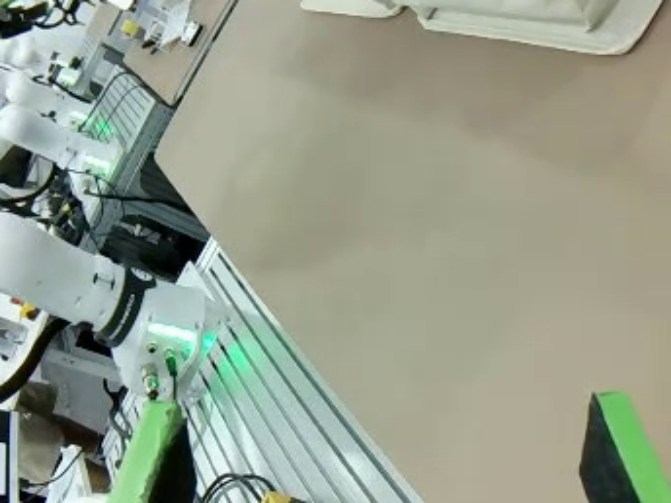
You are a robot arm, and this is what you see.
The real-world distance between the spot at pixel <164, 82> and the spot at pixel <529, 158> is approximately 1.93 metres.
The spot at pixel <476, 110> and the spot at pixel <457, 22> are 0.10 metres apart.
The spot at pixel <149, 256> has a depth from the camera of 2.39 metres.
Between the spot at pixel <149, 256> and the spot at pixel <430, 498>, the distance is 2.09 metres.
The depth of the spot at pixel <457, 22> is 0.59 metres.
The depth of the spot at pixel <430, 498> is 0.43 metres.
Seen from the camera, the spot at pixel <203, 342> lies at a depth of 1.09 metres.
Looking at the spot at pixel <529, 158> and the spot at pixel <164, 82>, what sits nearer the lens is the spot at pixel <529, 158>.
